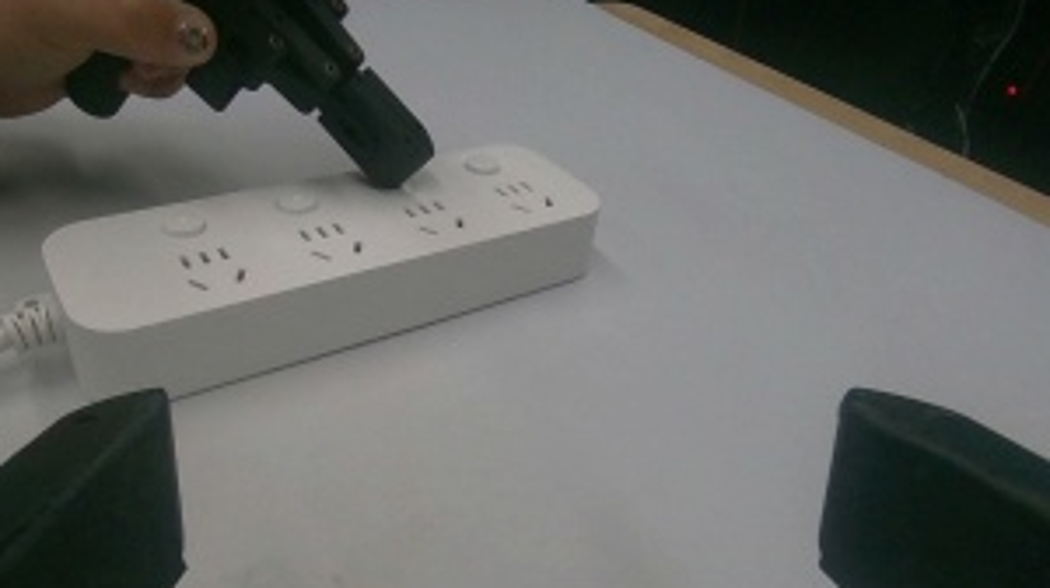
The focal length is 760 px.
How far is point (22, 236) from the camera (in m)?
0.303
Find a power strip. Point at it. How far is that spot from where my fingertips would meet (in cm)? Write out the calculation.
Where the fingertips would meet: pixel (478, 418), depth ~ 11.2 cm
Power strip: pixel (215, 288), depth ~ 23.6 cm
Forward = object depth - fingertip depth = 23.6 - 11.2 = 12.4 cm
Right of the fingertips ~ -7.2 cm
Down from the fingertips ~ -3.3 cm
Total distance = sqrt(forward**2 + right**2 + down**2) = sqrt(12.4**2 + (-7.2)**2 + (-3.3)**2) = 14.7 cm
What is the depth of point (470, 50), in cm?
52.8
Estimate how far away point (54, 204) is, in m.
0.323
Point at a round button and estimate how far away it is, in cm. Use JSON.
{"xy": [484, 166], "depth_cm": 31.7}
